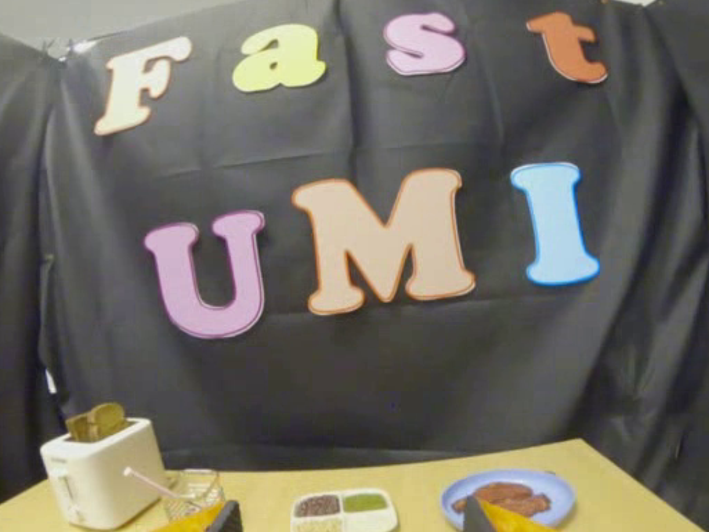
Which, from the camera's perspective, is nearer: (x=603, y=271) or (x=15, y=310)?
(x=603, y=271)

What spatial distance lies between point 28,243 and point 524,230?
1.276 meters

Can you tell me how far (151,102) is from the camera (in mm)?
1108

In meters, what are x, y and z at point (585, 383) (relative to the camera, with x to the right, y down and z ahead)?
(0.477, 0.263, 0.818)

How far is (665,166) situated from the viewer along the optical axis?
2.712 feet

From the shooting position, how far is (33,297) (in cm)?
102.5

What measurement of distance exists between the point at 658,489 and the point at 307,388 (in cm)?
91.5

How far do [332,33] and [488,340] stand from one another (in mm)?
960

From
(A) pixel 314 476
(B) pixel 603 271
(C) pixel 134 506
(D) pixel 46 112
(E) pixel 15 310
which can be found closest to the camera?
(C) pixel 134 506

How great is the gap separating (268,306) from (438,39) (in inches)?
34.27

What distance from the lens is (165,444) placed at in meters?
1.004

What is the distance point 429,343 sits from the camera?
92.1 centimetres

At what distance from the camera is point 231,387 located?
3.229 ft

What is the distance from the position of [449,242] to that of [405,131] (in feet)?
1.018

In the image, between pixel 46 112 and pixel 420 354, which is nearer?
pixel 420 354

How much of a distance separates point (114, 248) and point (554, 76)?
1.211m

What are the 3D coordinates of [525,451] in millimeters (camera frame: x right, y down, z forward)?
(325, 390, 741)

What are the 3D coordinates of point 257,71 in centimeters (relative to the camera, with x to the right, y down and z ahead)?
(-25.0, -59.5, 107.2)

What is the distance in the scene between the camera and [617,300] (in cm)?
82.5

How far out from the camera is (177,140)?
1.078 metres

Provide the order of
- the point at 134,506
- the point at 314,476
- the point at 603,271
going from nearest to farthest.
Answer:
1. the point at 134,506
2. the point at 314,476
3. the point at 603,271

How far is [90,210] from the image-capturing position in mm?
1098
